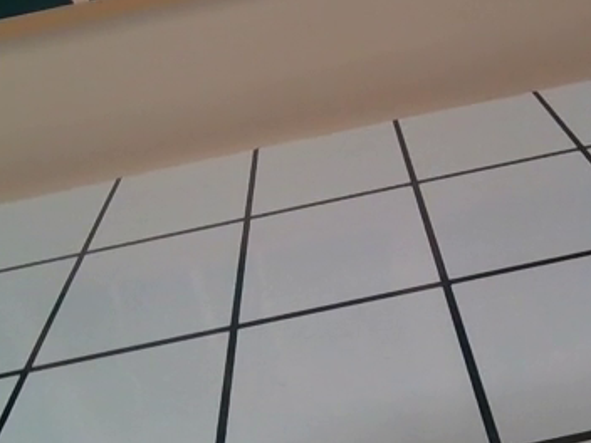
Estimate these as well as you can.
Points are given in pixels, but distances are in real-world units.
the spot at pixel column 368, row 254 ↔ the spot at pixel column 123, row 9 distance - 259 mm
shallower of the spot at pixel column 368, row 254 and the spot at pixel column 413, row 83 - The spot at pixel column 368, row 254
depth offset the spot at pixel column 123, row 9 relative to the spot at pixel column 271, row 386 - 205 mm
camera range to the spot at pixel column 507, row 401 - 230 mm
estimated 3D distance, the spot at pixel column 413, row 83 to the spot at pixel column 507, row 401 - 308 mm
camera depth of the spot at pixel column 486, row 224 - 331 mm
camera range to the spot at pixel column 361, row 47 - 480 mm
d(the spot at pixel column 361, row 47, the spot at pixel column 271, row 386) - 290 mm
